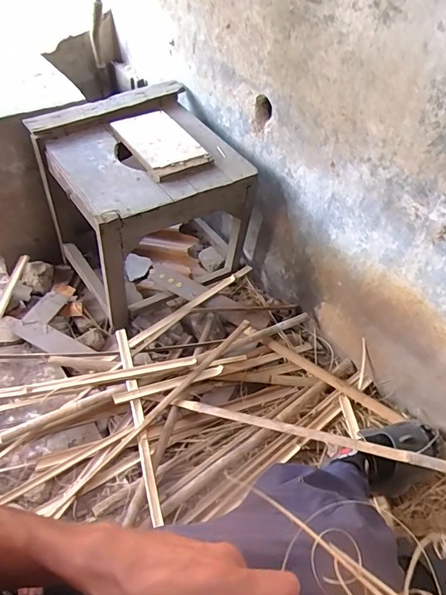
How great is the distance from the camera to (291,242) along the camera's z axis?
3.786 feet

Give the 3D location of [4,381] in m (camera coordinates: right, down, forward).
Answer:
(-0.557, 0.215, 1.081)

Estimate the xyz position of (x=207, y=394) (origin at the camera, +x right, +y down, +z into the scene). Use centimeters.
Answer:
(-3.9, 24.8, 107.8)

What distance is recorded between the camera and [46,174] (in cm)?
113.5

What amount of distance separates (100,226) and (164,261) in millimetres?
533

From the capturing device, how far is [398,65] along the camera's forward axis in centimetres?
71.4

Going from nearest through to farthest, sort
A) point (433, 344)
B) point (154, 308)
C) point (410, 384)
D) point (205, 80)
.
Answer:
point (433, 344) → point (410, 384) → point (205, 80) → point (154, 308)

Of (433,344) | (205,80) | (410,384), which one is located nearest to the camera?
(433,344)

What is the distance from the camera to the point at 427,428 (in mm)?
952

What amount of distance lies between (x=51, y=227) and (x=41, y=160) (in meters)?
0.214

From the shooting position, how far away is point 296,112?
93.6 centimetres

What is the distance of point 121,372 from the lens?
39.96 inches

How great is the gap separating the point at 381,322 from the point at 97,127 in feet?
2.800

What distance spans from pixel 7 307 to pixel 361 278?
0.952 meters

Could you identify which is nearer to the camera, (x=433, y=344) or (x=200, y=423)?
(x=433, y=344)

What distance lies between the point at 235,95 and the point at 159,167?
286 millimetres

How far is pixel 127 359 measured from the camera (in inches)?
41.33

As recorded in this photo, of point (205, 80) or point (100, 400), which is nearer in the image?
point (100, 400)

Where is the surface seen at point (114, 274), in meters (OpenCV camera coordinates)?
(-0.266, -0.057, 1.031)

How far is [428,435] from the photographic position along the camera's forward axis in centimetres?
91.8

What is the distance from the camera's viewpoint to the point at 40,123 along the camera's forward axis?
3.332 feet

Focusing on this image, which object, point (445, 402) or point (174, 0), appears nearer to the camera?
point (445, 402)

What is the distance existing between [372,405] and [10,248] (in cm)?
110.5
